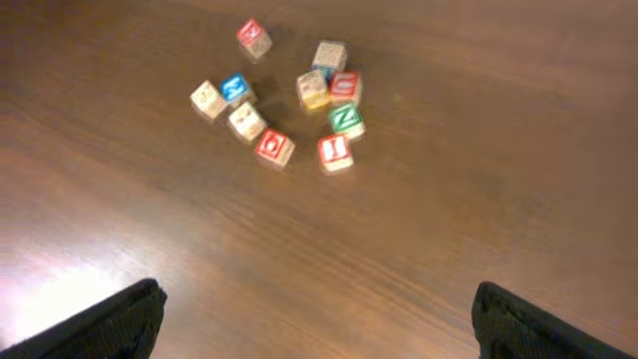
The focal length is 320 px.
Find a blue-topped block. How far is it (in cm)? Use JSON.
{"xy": [233, 88], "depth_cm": 41.0}
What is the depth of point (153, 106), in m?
0.47
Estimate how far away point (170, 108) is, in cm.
46.6
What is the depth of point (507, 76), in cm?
36.0
